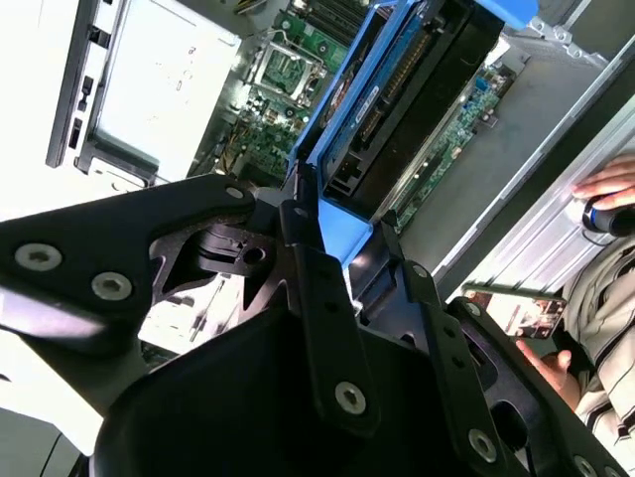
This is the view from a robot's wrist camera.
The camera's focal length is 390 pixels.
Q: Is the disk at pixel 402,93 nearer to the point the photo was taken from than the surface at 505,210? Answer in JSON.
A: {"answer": true}
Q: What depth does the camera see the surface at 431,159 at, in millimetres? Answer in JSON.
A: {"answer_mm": 457}
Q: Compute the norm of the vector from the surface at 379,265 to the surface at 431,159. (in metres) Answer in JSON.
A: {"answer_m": 0.359}
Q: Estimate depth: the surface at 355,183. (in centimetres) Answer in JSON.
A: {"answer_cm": 14.6}
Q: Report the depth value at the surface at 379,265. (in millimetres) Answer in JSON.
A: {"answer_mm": 131}
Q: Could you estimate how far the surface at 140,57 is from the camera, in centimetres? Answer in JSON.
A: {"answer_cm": 27.9}
